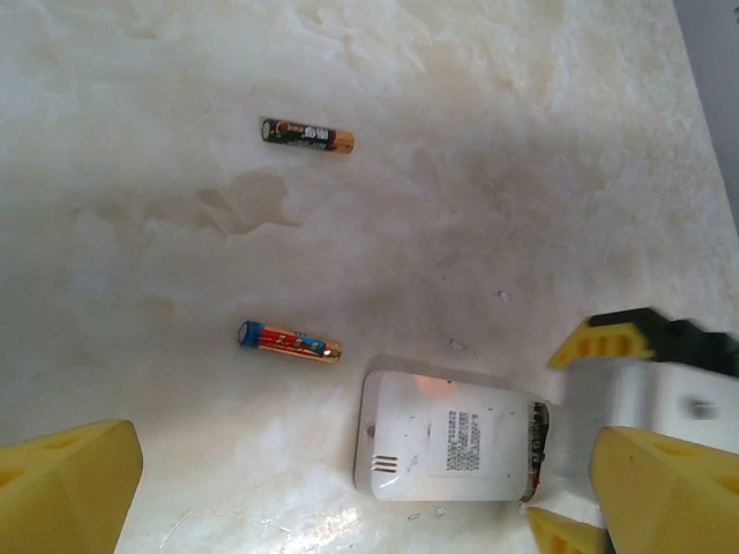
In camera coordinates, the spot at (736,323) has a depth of 46.8 cm.
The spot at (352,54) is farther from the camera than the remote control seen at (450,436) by 3.3 cm.
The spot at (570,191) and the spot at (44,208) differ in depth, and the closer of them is the spot at (44,208).
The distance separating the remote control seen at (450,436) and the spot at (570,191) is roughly 22.0 cm.
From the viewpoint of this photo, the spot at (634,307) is 35.6 cm away.
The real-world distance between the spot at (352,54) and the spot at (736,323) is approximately 48.5 cm.
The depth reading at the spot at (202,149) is 18.3 cm.
